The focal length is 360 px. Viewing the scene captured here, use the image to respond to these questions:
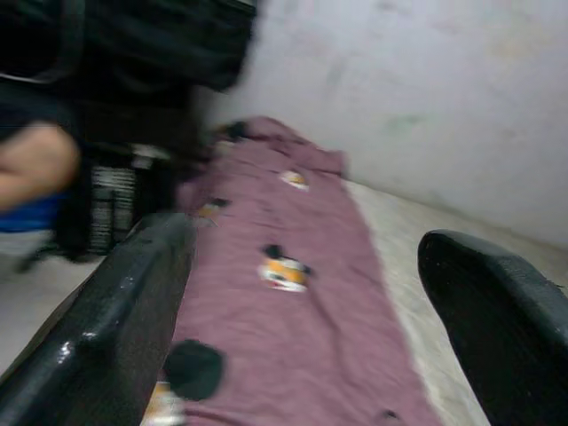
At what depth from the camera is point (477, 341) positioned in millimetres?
75

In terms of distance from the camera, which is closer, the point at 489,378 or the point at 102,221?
the point at 489,378

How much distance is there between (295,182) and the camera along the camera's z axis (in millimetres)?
1053

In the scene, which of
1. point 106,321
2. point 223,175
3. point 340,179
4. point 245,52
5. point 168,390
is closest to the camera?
point 106,321

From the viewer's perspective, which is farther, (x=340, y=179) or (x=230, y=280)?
(x=340, y=179)

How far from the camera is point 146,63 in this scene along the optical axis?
0.825 metres

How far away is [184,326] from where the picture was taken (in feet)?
1.725

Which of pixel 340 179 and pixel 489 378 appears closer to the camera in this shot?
pixel 489 378

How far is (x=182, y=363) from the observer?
469mm

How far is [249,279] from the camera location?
2.146ft

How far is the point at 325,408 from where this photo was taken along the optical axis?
454 mm

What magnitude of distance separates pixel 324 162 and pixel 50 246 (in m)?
0.884

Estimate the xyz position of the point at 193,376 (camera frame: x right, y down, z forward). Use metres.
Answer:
(-0.117, 0.207, 0.455)

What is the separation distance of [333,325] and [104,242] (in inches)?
29.42

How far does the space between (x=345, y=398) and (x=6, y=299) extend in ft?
2.776

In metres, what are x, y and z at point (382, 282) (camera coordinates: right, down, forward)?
(0.221, 0.159, 0.823)

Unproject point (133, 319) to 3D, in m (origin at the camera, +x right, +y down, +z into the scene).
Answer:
(-0.026, 0.018, 0.062)

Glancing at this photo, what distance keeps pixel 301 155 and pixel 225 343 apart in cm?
82.7

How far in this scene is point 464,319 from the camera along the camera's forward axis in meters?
0.081

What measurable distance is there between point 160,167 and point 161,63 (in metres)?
0.284

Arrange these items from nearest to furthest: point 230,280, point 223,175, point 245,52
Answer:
point 230,280 < point 245,52 < point 223,175

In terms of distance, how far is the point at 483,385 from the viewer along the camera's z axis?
0.074 m

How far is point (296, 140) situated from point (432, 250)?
1.200 metres
